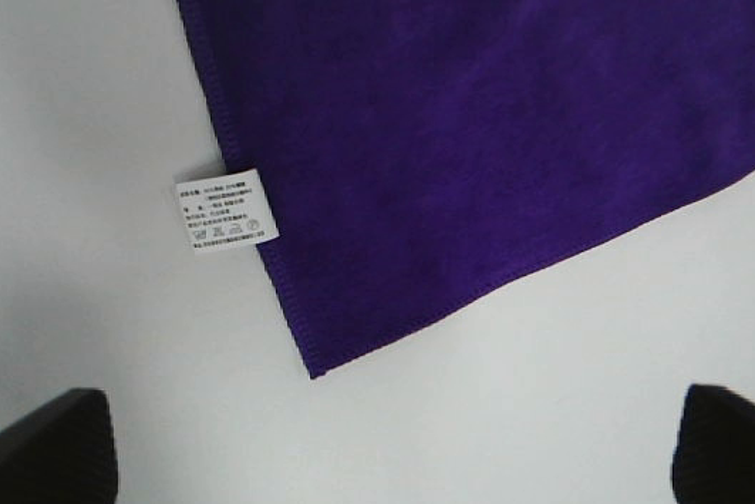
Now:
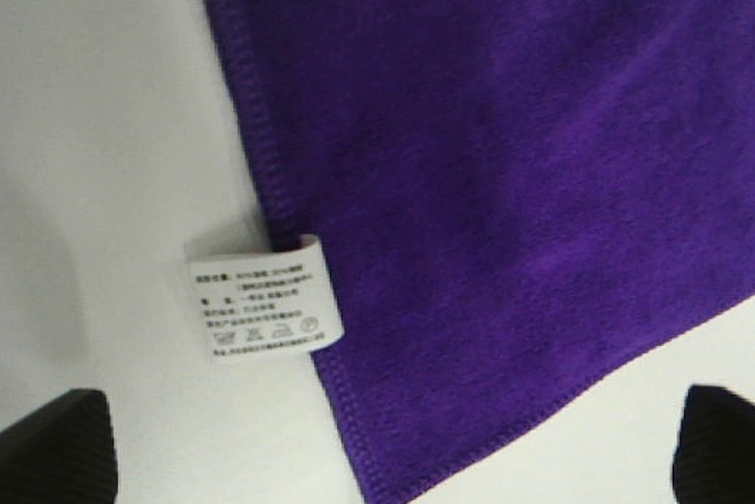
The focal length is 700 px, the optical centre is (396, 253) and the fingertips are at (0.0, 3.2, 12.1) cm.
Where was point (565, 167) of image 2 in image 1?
[436, 135]
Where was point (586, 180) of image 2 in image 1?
[454, 144]
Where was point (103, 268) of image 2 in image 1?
[125, 187]
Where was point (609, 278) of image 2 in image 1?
[481, 214]
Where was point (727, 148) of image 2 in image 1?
[568, 126]
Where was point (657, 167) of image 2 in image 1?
[510, 137]
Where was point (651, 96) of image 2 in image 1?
[498, 88]
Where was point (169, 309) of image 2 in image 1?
[166, 217]
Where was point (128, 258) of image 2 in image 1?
[140, 181]
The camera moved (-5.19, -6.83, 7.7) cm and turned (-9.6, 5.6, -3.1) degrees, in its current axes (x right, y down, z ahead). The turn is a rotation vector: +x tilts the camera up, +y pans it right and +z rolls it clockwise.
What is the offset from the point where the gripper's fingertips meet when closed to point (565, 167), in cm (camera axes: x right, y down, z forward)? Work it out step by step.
Match in image 1: (436, 135)
Lens distortion: small
With the camera's turn undone = (436, 135) rotated by (9.6, -5.6, 3.1) degrees = (378, 10)
Parallax in x = 378 - 565 = -187 px
Pixels from centre = 378 - 396 = -18 px
Depth = (focal length · move right - pixels from centre · move ahead) / parallax = (700 · (-5.19) - (-18) · 7.7) / (-187) = (-3633 - (-138.6)) / (-187) = -3494.4 / (-187) = 18.7 cm
Right of the camera = (x - centre x) · depth / focal length = (565 - 396) · 18.7 / 700 = 4.5 cm
Down from the camera = (y - centre y) · depth / focal length = (167 - 253) · 18.7 / 700 = -2.3 cm
From the fingertips = (right, down, depth) - fingertips = (4.5, -2.3, 18.7) - (0.0, 3.2, 12.1) = (4.5, -5.5, 6.6) cm
Is that point where the fingertips would close? no
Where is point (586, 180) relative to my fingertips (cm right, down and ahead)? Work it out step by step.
Match in image 1: (454, 144)
Lens distortion: small
With the camera's turn undone = (454, 144) rotated by (9.6, -5.6, 3.1) degrees = (396, 22)
Parallax in x = 396 - 586 = -190 px
Pixels from centre = 396 - 396 = 0 px
Depth = (focal length · move right - pixels from centre · move ahead) / parallax = (700 · (-5.19) - 0 · 7.7) / (-190) = (-3633 - 0) / (-190) = -3633 / (-190) = 19.1 cm
Right of the camera = (x - centre x) · depth / focal length = (586 - 396) · 19.1 / 700 = 5.2 cm
Down from the camera = (y - centre y) · depth / focal length = (180 - 253) · 19.1 / 700 = -2.0 cm
From the fingertips = (right, down, depth) - fingertips = (5.2, -2.0, 19.1) - (0.0, 3.2, 12.1) = (5.2, -5.2, 7.0) cm
Is that point where the fingertips would close? no
